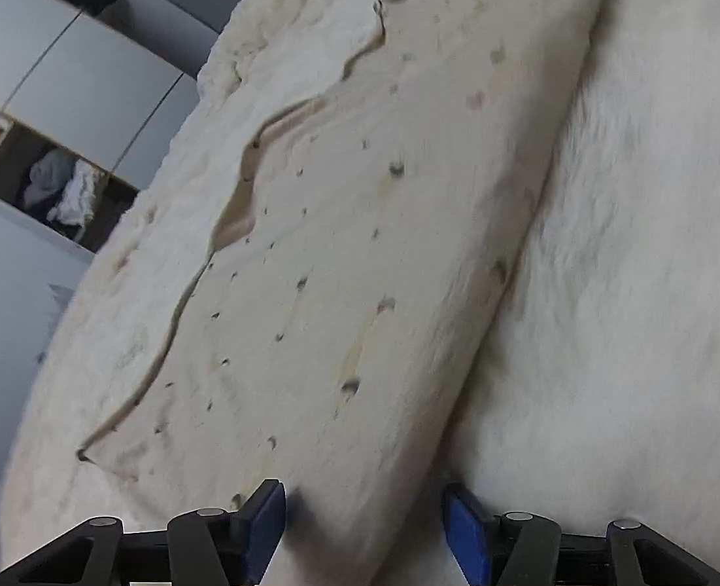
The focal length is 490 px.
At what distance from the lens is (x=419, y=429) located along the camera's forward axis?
14.6 cm

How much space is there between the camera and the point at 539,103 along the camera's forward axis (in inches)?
7.35

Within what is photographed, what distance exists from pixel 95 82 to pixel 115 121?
0.23 meters

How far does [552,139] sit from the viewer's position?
0.600ft

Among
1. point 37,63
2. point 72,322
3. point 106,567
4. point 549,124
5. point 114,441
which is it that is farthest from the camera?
point 37,63

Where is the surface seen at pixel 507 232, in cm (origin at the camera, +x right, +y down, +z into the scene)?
(5.2, -2.2, 17.0)

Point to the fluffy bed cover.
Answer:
(705,274)

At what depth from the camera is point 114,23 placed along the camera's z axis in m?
2.03

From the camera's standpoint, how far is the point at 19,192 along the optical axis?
1.87 meters

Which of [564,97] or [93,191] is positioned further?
[93,191]

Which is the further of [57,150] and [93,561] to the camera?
[57,150]

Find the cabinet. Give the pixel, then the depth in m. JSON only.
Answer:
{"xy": [38, 130], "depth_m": 1.767}

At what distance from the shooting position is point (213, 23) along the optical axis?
202.0 cm

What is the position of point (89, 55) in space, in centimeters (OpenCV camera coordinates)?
(-120.5, -114.2, 183.3)

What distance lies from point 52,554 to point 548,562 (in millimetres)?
95

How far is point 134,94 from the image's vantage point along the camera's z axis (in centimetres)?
195.9

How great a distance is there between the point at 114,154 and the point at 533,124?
2.17 m

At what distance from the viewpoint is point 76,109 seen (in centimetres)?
183.8

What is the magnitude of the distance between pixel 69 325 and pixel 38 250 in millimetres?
1282
